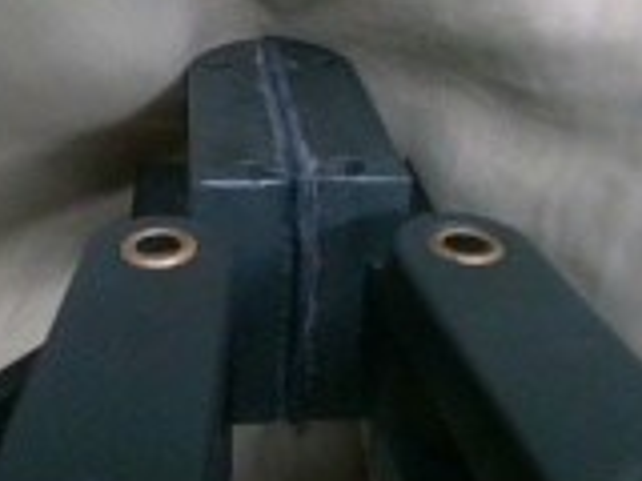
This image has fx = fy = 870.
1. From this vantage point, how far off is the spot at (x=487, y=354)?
6.7 cm
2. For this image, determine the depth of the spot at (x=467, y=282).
7.6 cm
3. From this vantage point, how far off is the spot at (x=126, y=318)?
6.9 cm
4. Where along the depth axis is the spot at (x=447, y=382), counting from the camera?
7.1 cm
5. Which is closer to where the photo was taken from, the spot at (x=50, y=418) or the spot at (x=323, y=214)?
the spot at (x=50, y=418)
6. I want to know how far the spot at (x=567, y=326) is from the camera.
7.2 cm
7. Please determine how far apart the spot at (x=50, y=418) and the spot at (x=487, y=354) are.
3.2 cm
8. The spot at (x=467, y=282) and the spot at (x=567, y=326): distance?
0.9 cm
